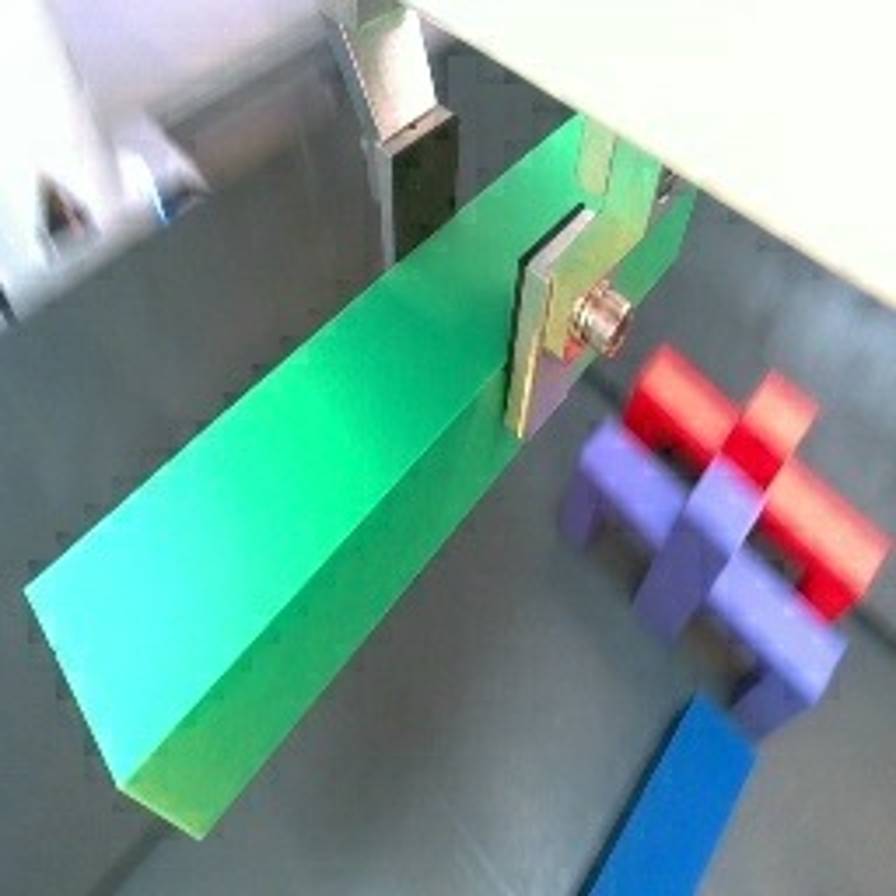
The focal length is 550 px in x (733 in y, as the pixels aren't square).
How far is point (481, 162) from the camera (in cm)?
45.5
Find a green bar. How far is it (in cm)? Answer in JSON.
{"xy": [204, 617], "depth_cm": 11.2}
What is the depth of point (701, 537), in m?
0.285
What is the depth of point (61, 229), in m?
0.356
